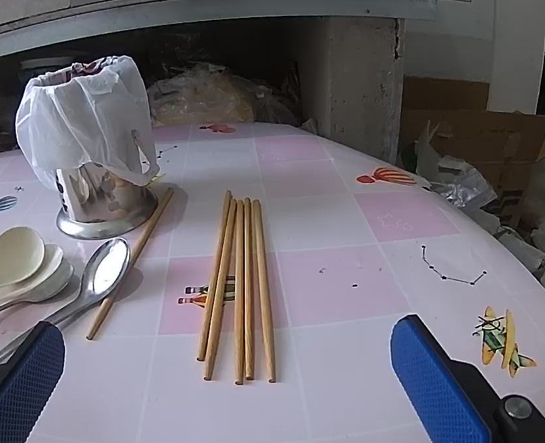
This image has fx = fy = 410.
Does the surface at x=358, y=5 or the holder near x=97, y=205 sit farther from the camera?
The surface at x=358, y=5
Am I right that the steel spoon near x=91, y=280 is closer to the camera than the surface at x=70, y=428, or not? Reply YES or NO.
NO
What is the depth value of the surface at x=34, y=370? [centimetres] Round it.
9 cm
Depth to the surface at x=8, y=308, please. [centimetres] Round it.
30 cm
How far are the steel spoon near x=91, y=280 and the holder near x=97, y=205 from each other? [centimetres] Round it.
10 cm
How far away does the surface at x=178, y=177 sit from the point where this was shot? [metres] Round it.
0.51 m
